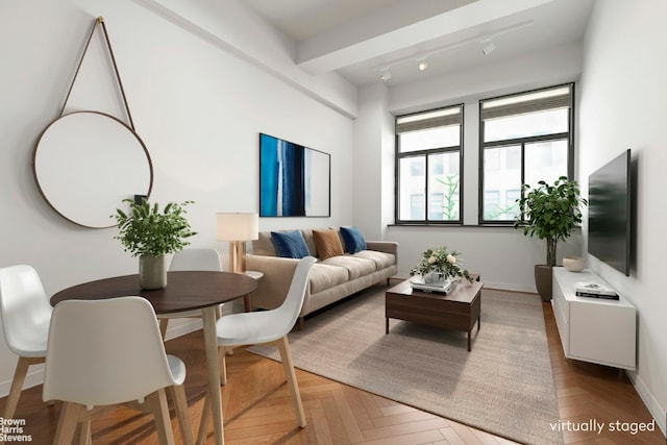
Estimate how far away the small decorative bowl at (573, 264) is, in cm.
312.7
